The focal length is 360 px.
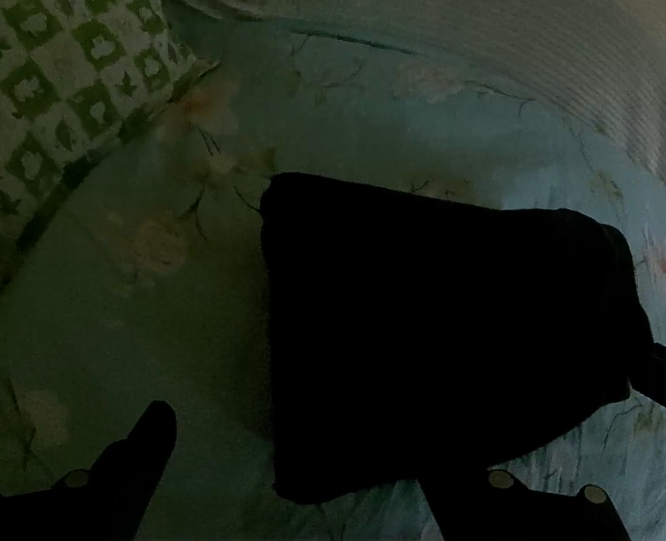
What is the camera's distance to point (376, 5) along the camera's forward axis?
0.351 metres

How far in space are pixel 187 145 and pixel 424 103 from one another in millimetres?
234

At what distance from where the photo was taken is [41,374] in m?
0.152

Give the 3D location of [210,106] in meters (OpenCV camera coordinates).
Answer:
(-0.104, -0.148, 0.283)

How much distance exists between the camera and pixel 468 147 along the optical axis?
12.54 inches

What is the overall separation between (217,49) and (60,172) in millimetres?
226

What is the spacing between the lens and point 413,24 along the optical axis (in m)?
0.353

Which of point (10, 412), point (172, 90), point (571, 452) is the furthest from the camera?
point (172, 90)

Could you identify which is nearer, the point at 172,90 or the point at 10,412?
the point at 10,412

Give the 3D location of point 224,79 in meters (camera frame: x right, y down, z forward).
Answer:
(-0.099, -0.190, 0.304)

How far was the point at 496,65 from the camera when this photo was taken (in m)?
0.344

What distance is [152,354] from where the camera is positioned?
17.7 cm

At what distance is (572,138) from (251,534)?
0.440m

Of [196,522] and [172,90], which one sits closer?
[196,522]

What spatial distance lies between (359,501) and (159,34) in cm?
38.4

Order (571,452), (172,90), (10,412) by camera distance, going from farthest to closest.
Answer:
(172,90) > (571,452) > (10,412)

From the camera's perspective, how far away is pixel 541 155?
0.306 metres

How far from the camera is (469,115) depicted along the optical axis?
33.5cm

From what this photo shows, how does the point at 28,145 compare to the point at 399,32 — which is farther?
the point at 399,32

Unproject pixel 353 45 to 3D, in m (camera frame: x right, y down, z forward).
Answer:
(0.030, -0.263, 0.362)

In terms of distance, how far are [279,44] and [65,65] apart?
23.7 cm

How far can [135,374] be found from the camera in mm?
169

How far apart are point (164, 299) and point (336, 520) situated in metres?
0.157
